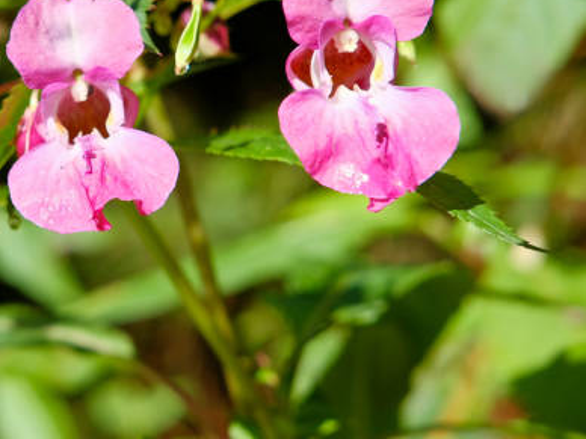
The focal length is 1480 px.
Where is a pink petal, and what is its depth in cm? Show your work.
Location: (372, 138)
Endpoints: (284, 135), (456, 141)
Size in the image = √((456 - 284)² + (141 - 135)²) = 172 px
Physical size ≈ 2.3 cm
Depth = focal length · physical size / size in the image = 1480 · 2.3 / 172 = 19.8 cm
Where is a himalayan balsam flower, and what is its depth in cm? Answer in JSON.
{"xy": [360, 74], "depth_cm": 21.2}
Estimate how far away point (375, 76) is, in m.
0.208
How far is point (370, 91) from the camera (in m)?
0.208
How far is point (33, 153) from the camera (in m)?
0.205
